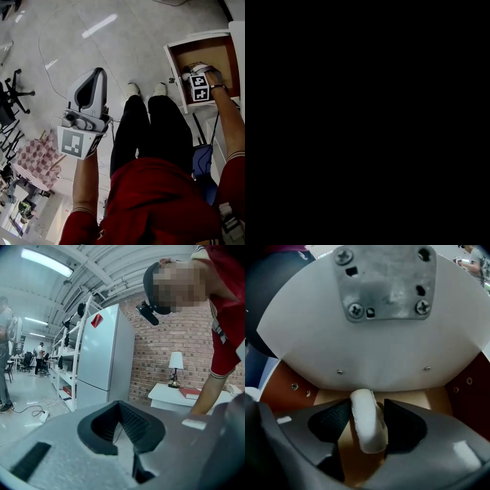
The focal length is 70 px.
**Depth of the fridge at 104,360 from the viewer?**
61.2cm

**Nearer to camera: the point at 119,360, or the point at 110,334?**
the point at 110,334

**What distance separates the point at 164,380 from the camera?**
90.5cm

